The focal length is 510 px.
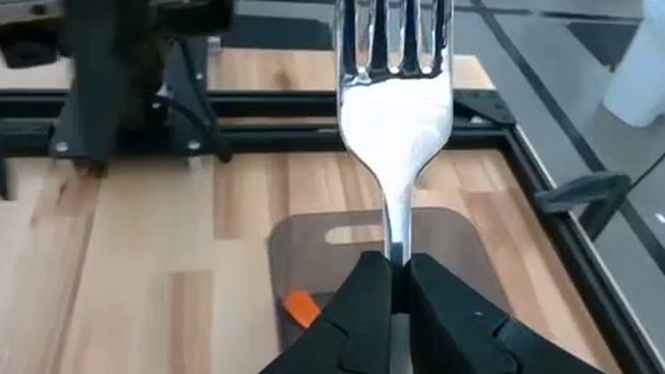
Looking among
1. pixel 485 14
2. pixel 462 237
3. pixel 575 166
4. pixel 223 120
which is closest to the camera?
pixel 462 237

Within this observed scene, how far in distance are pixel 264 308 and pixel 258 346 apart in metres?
0.030

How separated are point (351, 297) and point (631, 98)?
2.487 m

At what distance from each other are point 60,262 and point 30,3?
234mm

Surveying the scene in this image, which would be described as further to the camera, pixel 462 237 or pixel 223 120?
pixel 223 120

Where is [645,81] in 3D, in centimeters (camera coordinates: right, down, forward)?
(131.4, -44.4, 207.6)

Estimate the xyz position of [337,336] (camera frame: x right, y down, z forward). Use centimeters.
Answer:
(0.1, 2.0, 6.8)

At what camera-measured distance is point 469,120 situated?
553mm

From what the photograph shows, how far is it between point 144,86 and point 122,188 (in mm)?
88

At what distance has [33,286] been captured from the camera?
1.199 ft

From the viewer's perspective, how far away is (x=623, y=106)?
2208mm

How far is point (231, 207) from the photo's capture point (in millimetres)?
437

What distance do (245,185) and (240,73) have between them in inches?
6.74

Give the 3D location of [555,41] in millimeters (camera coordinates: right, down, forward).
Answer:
(1201, -782, 2693)

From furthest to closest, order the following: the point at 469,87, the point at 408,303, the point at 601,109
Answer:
the point at 601,109 > the point at 469,87 > the point at 408,303

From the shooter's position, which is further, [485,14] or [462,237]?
[485,14]

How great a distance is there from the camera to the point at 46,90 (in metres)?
0.484

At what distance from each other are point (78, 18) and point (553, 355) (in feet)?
0.632

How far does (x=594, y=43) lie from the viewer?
275.1cm

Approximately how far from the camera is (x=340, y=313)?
76mm

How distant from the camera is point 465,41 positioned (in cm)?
257.7

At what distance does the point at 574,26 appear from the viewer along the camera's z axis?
2867mm
